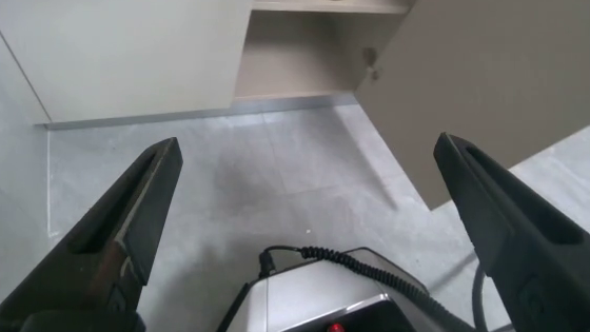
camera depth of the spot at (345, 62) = 102.1 cm.
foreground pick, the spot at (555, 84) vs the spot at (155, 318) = The spot at (555, 84).
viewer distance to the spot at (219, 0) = 58.2 cm.
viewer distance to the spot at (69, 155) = 79.9 cm.
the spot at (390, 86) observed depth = 87.7 cm.
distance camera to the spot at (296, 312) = 55.5 cm.
